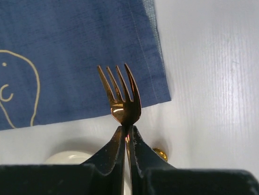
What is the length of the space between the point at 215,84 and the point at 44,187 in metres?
0.27

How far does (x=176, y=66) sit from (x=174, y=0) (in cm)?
8.5

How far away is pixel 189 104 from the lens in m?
0.28

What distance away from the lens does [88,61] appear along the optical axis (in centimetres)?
29.1

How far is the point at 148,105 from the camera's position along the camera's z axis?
0.28 m

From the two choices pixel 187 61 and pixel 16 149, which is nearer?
pixel 187 61

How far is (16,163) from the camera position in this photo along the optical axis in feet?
1.33

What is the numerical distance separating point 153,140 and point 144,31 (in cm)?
17.2

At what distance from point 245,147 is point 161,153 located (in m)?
0.13

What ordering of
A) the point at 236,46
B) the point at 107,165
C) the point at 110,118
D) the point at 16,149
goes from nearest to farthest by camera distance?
the point at 107,165 → the point at 236,46 → the point at 110,118 → the point at 16,149

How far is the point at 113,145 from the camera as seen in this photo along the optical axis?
99mm

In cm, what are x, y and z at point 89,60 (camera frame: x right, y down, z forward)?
(-6.3, -5.8, 29.0)

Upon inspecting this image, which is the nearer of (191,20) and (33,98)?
(191,20)

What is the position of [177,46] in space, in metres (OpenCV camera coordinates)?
(0.067, -0.071, 0.256)

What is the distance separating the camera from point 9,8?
0.987 feet

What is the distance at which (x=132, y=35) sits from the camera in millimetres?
260

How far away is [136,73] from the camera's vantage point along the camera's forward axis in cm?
27.4
